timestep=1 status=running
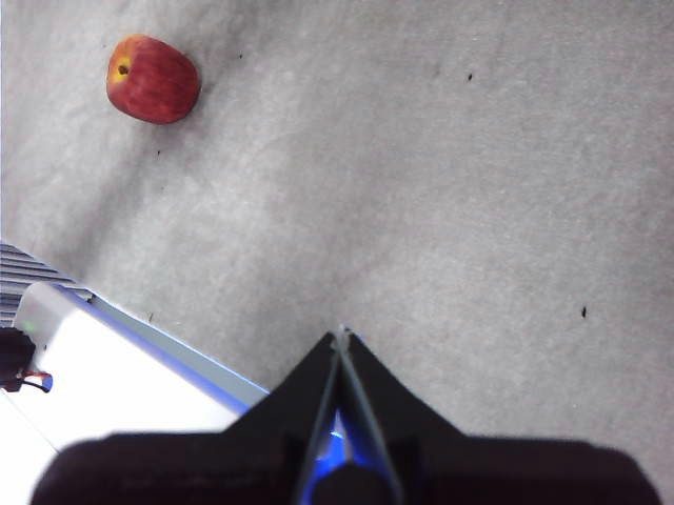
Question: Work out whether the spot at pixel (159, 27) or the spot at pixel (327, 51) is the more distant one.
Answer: Farther: the spot at pixel (159, 27)

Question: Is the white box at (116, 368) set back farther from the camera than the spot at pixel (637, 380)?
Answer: Yep

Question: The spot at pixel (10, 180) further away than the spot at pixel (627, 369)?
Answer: Yep

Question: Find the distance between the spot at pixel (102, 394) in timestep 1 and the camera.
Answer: It's 45 centimetres away.

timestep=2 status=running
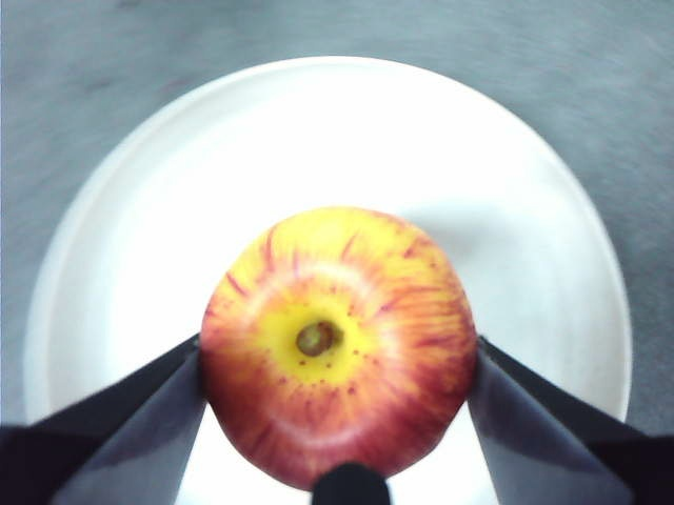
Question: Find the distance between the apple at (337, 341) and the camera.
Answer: About 11 centimetres from the camera.

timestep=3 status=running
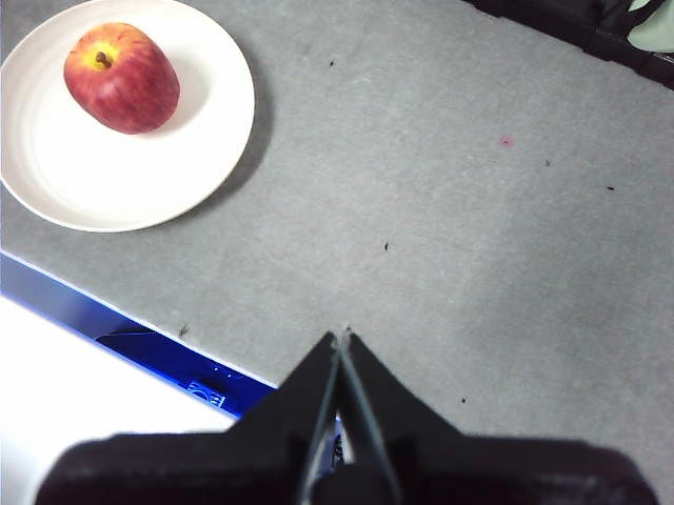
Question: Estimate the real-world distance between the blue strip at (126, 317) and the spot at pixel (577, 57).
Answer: They're about 43 centimetres apart.

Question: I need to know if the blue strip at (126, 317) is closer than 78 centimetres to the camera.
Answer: Yep

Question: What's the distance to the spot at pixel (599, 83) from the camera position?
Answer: I'd say 41 centimetres.

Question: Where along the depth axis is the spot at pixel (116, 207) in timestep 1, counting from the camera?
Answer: The spot at pixel (116, 207) in timestep 1 sits about 48 centimetres away.

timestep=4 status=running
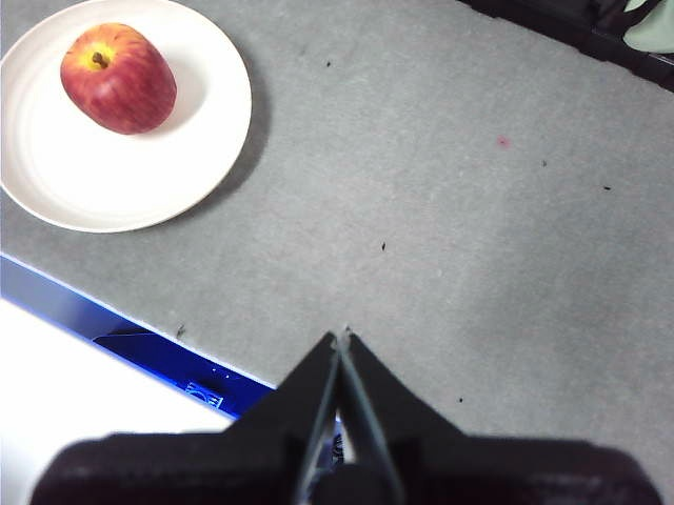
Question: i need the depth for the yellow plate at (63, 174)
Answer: Roughly 37 centimetres.

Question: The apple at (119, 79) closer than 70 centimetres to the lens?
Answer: Yep

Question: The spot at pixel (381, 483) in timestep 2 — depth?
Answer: About 6 centimetres.

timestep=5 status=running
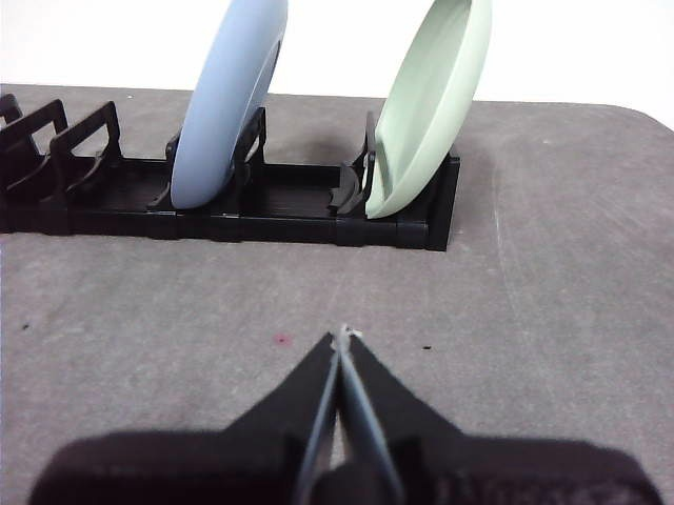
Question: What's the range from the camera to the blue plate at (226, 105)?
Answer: About 30 centimetres from the camera.

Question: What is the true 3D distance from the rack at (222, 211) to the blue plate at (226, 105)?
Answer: 10 centimetres

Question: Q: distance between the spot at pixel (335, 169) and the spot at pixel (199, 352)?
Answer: About 24 centimetres apart.

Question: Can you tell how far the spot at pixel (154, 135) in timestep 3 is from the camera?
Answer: About 38 centimetres.

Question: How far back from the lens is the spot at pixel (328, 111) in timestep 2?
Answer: Maybe 18 centimetres.

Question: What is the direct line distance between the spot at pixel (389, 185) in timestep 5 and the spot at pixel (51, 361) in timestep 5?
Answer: Just about 26 centimetres.

